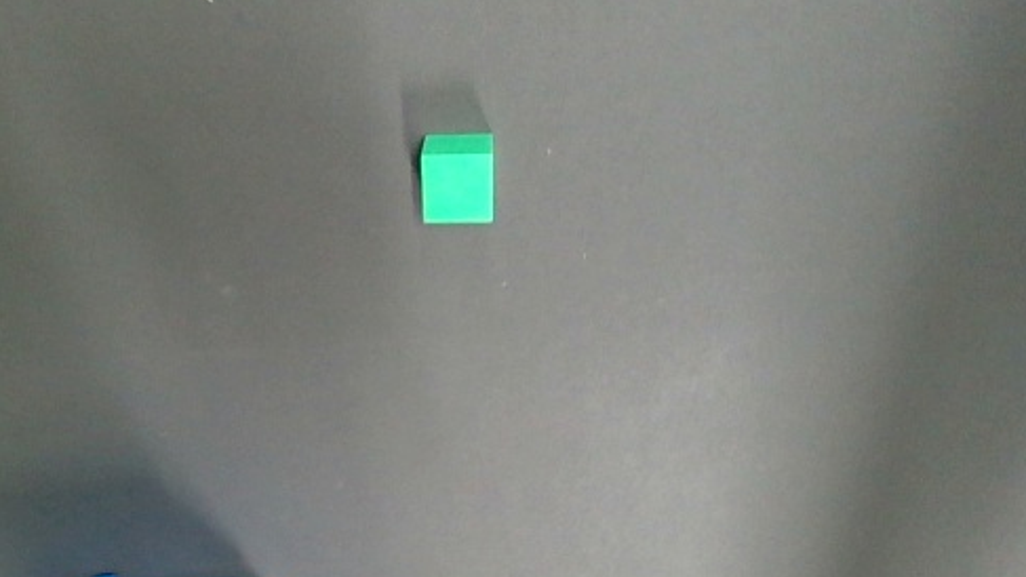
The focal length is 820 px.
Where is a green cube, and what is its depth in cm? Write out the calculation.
Position in the image: (454, 161)
Endpoints: (457, 135), (457, 222)
Apparent size = 222 − 135 = 87 px
Physical size ≈ 4.3 cm
Depth = focal length × physical size / apparent size = 820 × 4.3 / 87 = 40.5 cm
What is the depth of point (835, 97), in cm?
39.9
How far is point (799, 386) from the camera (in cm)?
48.7
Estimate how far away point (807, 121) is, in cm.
40.5
